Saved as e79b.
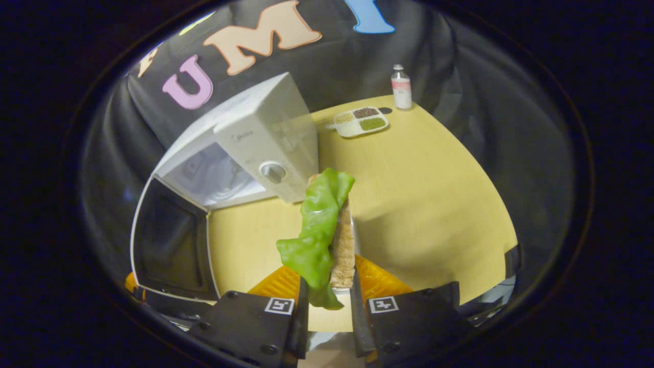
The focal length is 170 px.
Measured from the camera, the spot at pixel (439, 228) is twenty-three centimetres away.
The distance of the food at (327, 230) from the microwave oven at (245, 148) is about nineteen centimetres.
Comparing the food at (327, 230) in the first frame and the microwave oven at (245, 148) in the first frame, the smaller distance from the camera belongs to the food.
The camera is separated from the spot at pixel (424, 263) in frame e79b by twenty centimetres.
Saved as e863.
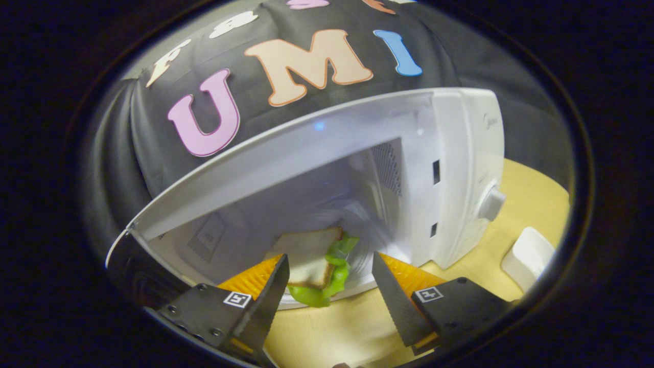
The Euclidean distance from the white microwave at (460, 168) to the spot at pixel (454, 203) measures four centimetres.
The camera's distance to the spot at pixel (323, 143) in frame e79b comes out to forty-six centimetres.
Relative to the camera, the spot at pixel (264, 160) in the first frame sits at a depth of twenty-four centimetres.
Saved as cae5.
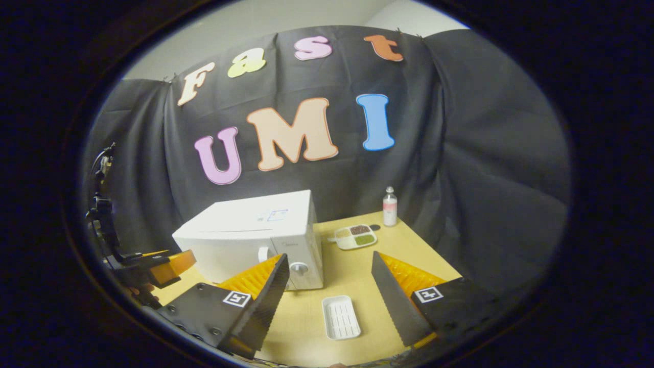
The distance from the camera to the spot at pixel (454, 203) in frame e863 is twelve centimetres.
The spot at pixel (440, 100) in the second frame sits eight centimetres from the camera.
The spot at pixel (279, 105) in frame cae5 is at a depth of sixty-one centimetres.
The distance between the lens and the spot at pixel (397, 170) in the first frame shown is thirty-three centimetres.
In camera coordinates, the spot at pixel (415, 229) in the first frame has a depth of twenty-five centimetres.
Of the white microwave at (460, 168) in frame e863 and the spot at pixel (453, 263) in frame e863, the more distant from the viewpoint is the spot at pixel (453, 263) in frame e863.
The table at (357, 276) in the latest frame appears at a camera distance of forty-two centimetres.
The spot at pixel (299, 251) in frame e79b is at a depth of ten centimetres.
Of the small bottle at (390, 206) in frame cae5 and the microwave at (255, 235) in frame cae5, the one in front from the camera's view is the microwave.
